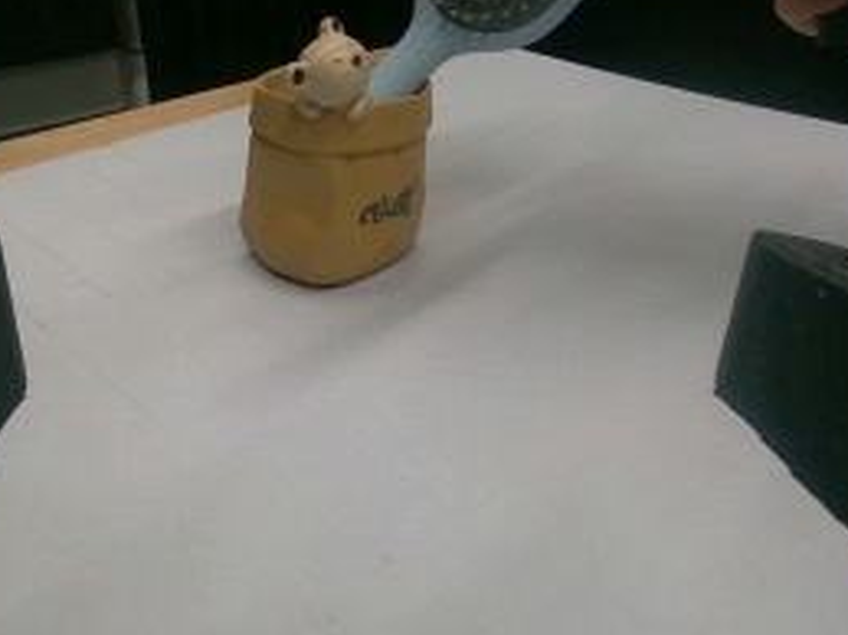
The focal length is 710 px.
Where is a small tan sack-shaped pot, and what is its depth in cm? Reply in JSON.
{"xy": [335, 171], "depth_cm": 27.9}
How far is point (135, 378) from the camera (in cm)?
25.2
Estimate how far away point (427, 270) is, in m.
0.32
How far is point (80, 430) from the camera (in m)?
0.23
